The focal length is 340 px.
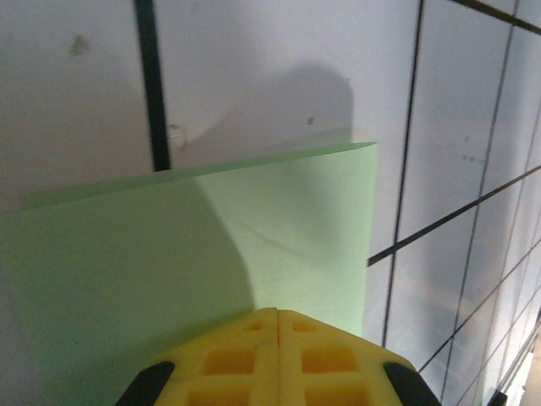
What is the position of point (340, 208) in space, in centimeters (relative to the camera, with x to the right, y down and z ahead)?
(2.3, 0.1, 10.7)

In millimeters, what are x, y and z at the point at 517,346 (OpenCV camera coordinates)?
(351, 199, 467)

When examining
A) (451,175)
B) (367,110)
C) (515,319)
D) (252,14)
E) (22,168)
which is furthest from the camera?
(515,319)

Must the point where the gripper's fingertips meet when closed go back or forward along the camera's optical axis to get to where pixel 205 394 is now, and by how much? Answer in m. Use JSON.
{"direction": "back", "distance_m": 0.035}

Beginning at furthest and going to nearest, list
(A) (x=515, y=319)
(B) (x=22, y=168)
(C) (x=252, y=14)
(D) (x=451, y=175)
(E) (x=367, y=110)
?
(A) (x=515, y=319) → (D) (x=451, y=175) → (E) (x=367, y=110) → (C) (x=252, y=14) → (B) (x=22, y=168)

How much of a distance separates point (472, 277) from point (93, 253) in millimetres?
254

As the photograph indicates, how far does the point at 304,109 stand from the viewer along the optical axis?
9.1cm

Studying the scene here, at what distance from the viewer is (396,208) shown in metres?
0.138

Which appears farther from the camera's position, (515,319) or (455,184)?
(515,319)

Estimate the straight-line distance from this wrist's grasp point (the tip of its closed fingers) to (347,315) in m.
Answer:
0.043

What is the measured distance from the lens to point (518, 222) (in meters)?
0.294

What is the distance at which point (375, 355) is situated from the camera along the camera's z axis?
6.6 cm

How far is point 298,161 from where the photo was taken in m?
0.090

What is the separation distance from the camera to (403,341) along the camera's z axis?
0.584ft

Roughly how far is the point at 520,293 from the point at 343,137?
15.92 inches

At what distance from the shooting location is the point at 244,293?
0.089 metres

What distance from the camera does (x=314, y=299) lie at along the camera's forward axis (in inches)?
4.31

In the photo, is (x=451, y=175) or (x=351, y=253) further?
(x=451, y=175)

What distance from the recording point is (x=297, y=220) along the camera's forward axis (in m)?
0.095

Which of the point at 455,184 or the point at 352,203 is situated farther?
the point at 455,184

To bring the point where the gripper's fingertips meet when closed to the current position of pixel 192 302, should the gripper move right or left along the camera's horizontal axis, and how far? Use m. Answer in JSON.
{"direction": "left", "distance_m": 0.019}

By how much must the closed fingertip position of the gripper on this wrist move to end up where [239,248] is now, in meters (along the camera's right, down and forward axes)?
(-0.009, -0.023, -0.010)

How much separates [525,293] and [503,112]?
31.7 centimetres

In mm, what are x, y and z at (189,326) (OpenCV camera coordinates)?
(-19, 29, 79)

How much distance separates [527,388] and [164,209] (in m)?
0.827

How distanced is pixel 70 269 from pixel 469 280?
252mm

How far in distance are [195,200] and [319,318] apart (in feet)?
0.220
